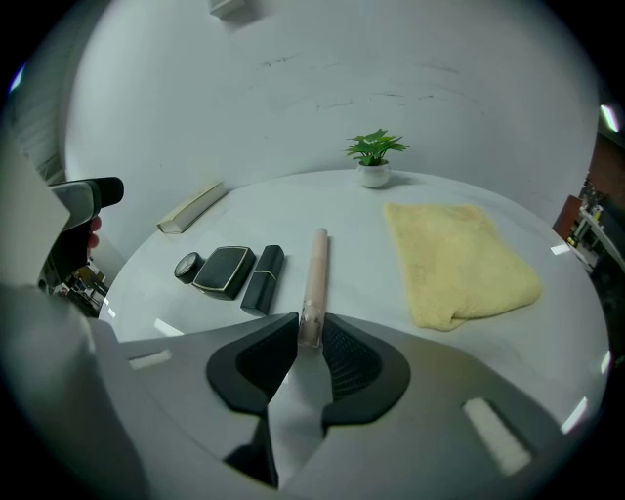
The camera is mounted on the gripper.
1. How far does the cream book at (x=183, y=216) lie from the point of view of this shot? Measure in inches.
12.4 inches
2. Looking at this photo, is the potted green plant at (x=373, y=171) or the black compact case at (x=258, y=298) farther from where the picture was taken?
the potted green plant
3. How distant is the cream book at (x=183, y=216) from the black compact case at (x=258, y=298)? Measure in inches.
14.9 inches
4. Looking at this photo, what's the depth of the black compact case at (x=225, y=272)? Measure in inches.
5.8 inches
